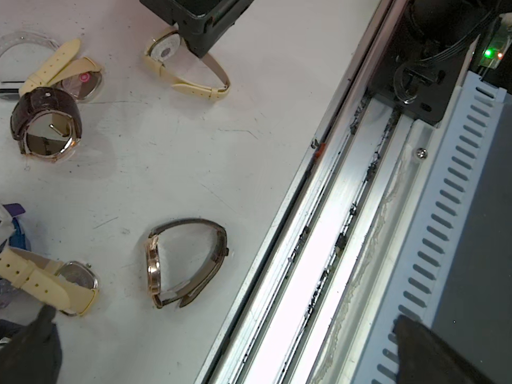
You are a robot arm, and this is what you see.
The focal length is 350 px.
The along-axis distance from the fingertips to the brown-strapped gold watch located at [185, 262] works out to 0.15m.
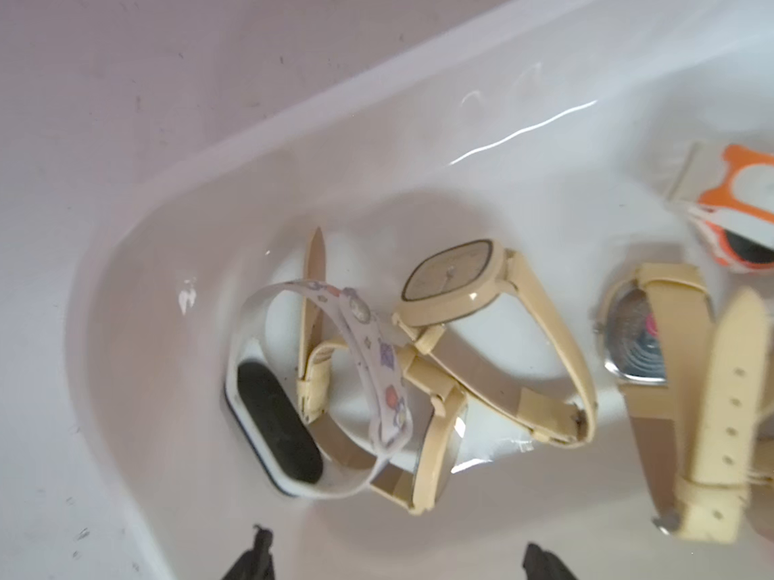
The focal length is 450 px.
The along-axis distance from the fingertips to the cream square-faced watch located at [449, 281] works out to 0.06m.
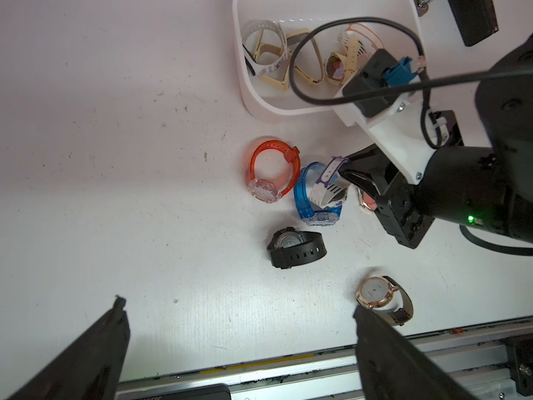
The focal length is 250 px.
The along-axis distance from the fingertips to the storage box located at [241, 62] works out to 0.24m.
